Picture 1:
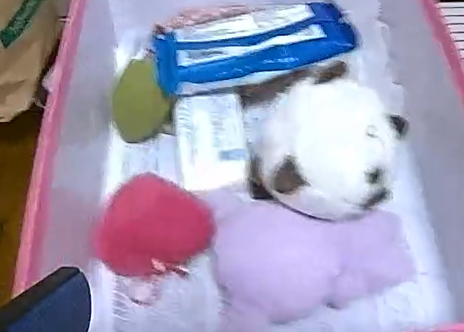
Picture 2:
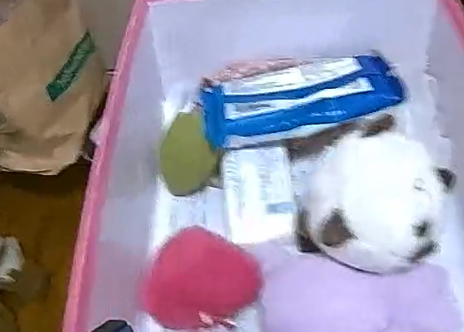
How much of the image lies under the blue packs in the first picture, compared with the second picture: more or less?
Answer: More.
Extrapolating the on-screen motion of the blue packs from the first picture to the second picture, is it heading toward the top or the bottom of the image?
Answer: The bottom.
